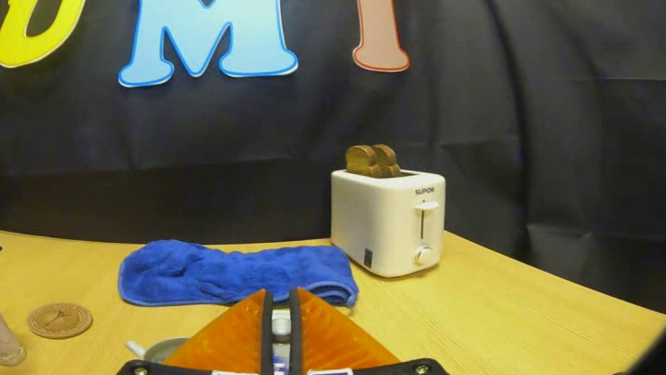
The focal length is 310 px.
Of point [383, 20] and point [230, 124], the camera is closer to point [230, 124].
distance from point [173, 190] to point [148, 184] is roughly six centimetres
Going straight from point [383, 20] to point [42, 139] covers eighty-seven centimetres.
